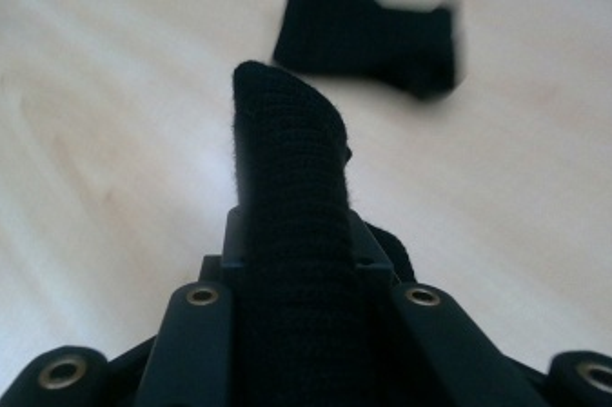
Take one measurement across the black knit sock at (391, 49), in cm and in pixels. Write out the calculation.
Physical size ≈ 9.4 cm
Edges: (280, 37), (453, 56)
Size in the image = sqrt((453 - 280)^2 + (56 - 37)^2) = 174 px
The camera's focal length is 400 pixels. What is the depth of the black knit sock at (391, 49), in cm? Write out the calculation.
Distance from the camera = focal length * physical size / size in the image = 400 * 9.4 / 174 = 21.6 cm
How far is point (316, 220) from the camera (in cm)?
7.8
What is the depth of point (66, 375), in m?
0.061
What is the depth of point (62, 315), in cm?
15.6
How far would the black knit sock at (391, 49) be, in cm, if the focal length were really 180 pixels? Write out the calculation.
Distance from the camera = focal length * physical size / size in the image = 180 * 9.4 / 174 = 9.7 cm
